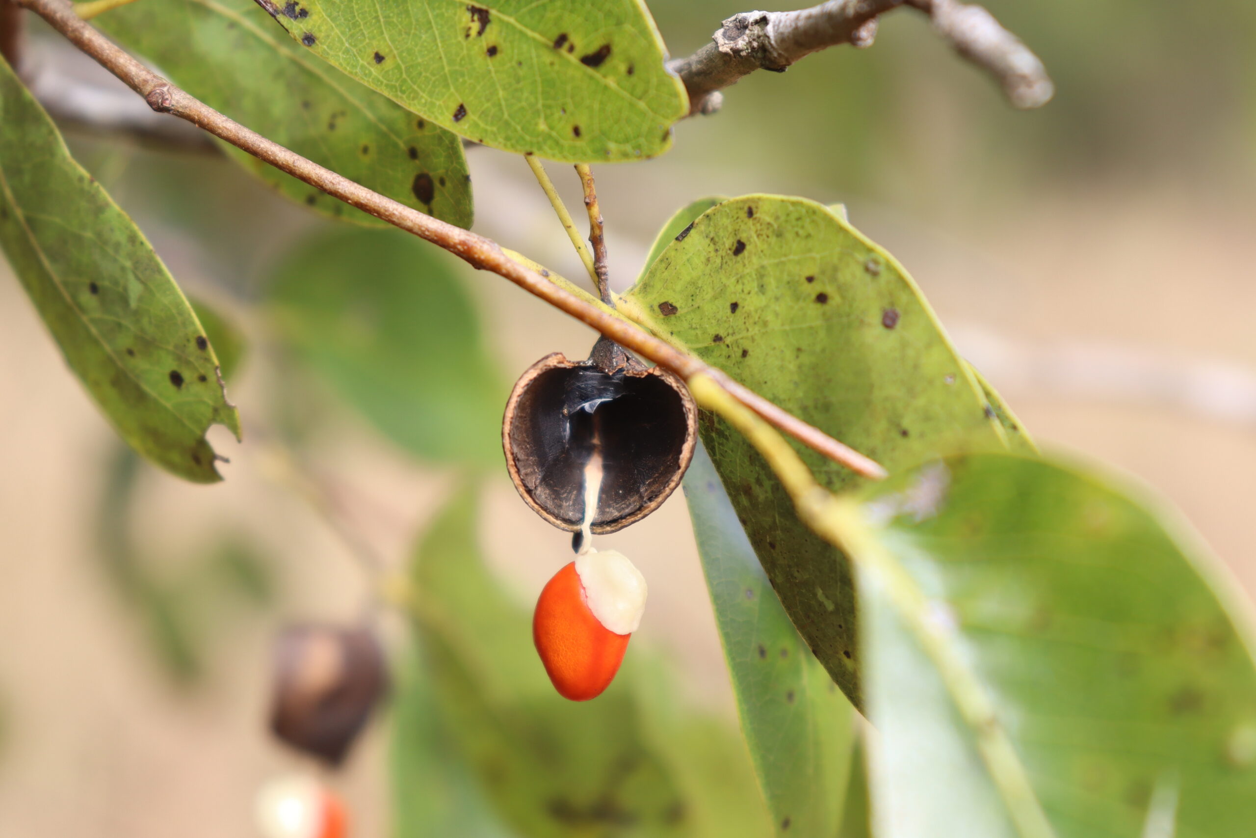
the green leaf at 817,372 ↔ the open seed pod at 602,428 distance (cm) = 2.5
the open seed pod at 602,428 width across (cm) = 1.9
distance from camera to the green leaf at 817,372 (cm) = 10.4
